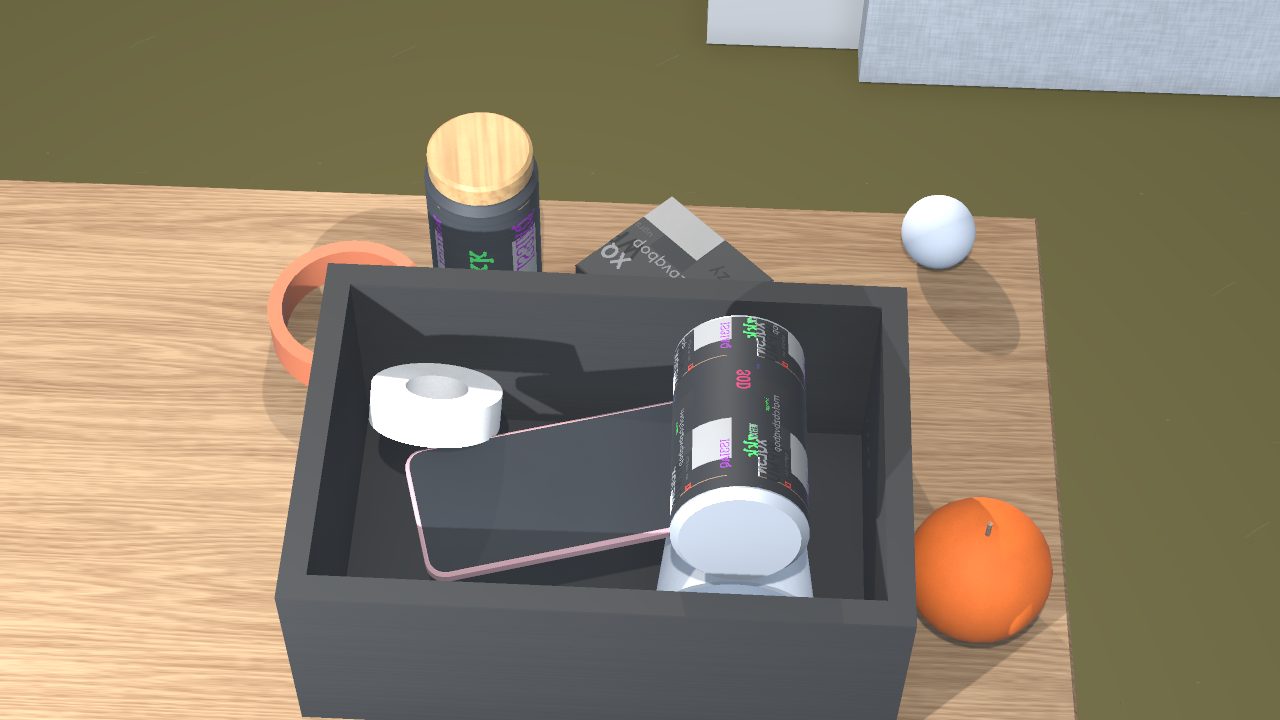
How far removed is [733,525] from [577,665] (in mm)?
111

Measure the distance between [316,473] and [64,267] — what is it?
1.009 ft

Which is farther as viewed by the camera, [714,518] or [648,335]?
[648,335]

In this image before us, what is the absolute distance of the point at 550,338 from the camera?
47.91 inches

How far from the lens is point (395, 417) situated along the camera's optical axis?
1.15m

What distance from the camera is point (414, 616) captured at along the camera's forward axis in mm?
1085

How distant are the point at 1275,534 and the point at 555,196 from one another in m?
0.86

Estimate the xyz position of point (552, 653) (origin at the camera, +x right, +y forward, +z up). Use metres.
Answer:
(-0.042, 1.108, -0.141)

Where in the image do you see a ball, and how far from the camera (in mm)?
[938, 231], 1318 mm

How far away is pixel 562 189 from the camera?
2603 mm

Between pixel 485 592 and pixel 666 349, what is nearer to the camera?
pixel 485 592

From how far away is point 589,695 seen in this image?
3.745ft

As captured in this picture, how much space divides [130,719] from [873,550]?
38.7 centimetres

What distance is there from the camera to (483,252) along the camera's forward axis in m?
1.25

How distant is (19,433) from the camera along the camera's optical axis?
1.27m

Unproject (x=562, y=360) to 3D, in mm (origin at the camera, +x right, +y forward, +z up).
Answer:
(-41, 1232, 0)

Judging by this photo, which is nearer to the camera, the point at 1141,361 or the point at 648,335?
the point at 648,335

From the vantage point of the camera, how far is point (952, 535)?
116.4cm
